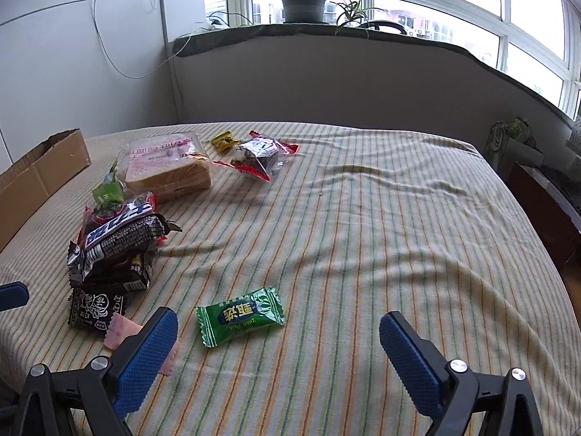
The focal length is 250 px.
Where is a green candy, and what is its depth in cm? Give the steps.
Position in the image: (258, 309)
Opposite edges: (200, 328), (281, 305)
Apparent size = sqrt((281 - 200)**2 + (328 - 305)**2) = 84 px
Physical size ~ 4.6 cm
Distance = focal length * physical size / apparent size = 250 * 4.6 / 84 = 13.7 cm
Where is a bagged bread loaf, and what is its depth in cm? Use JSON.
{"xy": [169, 165], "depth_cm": 20.7}
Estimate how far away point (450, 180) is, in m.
0.23
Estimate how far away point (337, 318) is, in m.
0.13
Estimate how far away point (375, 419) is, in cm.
8.9
